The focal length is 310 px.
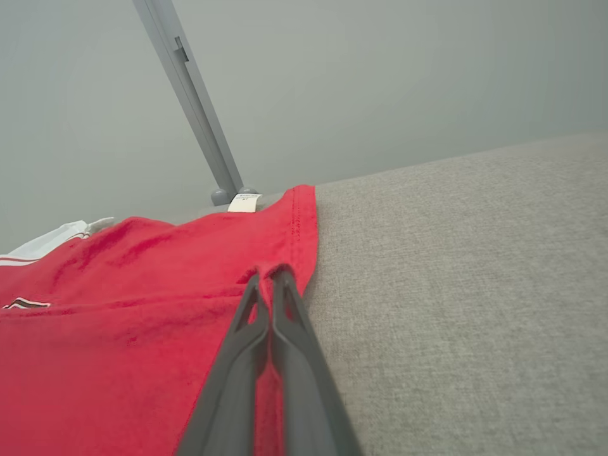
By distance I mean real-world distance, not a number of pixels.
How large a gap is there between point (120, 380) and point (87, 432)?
0.078ft

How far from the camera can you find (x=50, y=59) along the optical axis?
19.35 inches

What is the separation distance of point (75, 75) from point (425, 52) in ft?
1.831

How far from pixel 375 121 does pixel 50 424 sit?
0.528m

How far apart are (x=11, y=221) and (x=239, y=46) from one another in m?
0.710

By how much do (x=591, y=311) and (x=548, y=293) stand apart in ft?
0.050

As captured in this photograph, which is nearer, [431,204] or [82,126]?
[431,204]

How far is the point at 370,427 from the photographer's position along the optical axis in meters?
0.110

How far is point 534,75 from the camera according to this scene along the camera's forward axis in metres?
0.473

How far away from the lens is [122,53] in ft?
1.606

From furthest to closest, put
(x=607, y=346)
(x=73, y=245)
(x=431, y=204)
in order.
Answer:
(x=73, y=245) → (x=431, y=204) → (x=607, y=346)

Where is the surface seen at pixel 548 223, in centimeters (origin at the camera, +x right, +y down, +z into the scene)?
(13.2, -0.2, 18.3)

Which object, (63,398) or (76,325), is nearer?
(63,398)

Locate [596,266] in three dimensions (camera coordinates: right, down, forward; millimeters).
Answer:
(133, 18, 153)

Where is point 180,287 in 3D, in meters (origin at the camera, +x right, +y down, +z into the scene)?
(-0.078, 0.038, 0.187)

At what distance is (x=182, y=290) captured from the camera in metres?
0.185

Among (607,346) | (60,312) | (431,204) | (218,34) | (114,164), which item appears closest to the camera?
(607,346)

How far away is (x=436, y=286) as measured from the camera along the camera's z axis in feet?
0.523

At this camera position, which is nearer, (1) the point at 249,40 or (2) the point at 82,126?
(1) the point at 249,40

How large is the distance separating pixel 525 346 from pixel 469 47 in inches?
18.09

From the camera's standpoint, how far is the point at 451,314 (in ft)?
0.475

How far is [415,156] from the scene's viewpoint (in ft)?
1.811

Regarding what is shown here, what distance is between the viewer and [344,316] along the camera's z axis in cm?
15.3
